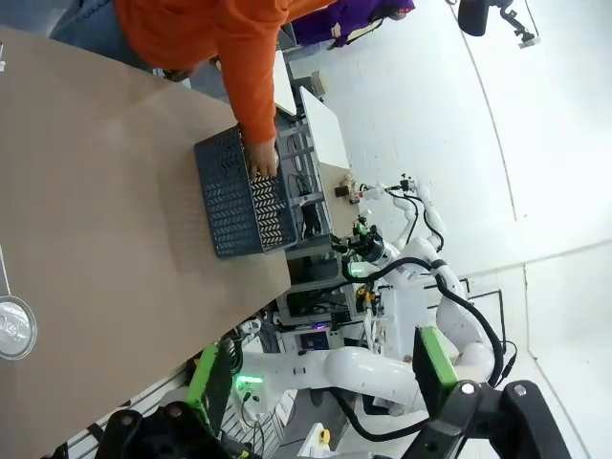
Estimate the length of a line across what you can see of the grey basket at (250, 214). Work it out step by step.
Physical size ~ 27.7 cm
Edge pixels: (229, 129), (258, 252)
Apparent size = sqrt((258 - 229)**2 + (252 - 129)**2) = 126 px
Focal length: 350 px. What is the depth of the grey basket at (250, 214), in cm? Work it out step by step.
Distance = focal length * physical size / apparent size = 350 * 27.7 / 126 = 76.9 cm
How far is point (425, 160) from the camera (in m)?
4.02
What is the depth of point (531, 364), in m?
3.36
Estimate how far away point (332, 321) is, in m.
2.81
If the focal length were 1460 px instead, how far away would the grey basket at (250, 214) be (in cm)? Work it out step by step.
Distance = focal length * physical size / apparent size = 1460 * 27.7 / 126 = 321.0 cm
